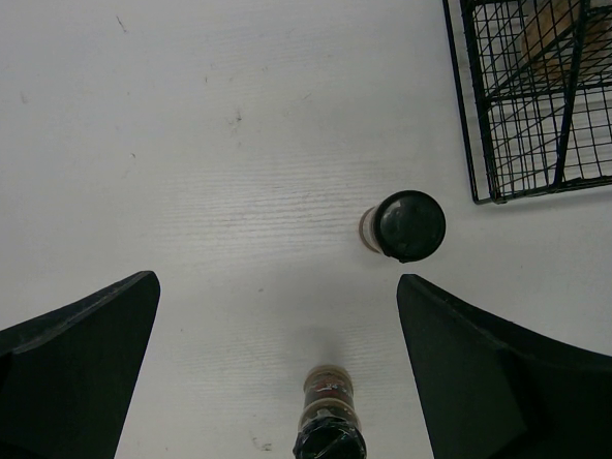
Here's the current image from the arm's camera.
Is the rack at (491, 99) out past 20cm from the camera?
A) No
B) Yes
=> B)
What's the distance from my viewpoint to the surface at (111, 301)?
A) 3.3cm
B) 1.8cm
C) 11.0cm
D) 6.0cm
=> C)
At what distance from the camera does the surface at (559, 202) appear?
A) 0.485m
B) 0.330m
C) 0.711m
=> B)
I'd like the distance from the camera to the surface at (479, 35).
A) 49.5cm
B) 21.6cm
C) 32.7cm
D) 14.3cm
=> C)
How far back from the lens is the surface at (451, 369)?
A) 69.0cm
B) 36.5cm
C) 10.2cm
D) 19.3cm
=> C)
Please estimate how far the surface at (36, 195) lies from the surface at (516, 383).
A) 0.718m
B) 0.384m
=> B)
